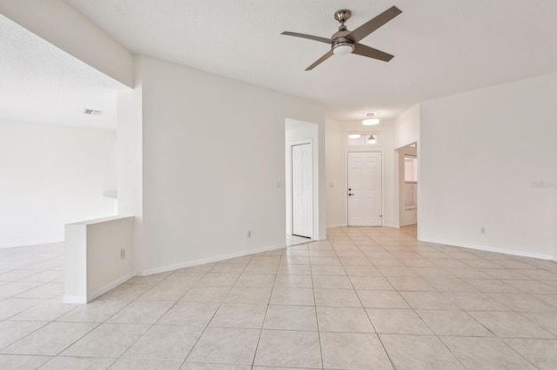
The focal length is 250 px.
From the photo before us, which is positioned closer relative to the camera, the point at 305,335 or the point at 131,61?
the point at 305,335

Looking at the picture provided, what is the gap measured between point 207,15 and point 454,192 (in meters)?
5.10

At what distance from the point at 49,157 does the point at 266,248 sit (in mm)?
4953

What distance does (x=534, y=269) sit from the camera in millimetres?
3491

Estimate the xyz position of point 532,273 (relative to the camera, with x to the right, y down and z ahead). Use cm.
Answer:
(338, 118, 335)

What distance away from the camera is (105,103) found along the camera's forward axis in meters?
3.94

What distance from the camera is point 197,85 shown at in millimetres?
3660

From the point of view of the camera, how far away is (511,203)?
4.29m

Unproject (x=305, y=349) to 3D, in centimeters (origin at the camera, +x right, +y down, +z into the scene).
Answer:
(20, 119, 180)

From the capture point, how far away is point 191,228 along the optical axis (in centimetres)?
361

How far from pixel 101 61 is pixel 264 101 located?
2.39 meters

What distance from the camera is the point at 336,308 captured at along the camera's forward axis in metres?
2.42

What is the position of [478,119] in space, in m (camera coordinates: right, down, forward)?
(3.67, -1.20, 4.60)

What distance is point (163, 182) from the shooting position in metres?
3.37

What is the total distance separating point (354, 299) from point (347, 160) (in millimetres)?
4951

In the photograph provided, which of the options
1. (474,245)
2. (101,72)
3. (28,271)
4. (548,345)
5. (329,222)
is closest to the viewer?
(548,345)

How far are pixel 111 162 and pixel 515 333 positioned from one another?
23.6ft

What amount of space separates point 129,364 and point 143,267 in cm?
178

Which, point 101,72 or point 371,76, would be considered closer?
point 101,72

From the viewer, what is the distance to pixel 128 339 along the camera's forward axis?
1939 millimetres

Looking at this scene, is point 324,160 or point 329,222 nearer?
point 324,160

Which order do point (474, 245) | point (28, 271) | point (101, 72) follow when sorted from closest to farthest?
point (101, 72) → point (28, 271) → point (474, 245)

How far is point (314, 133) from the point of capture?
5.31 m
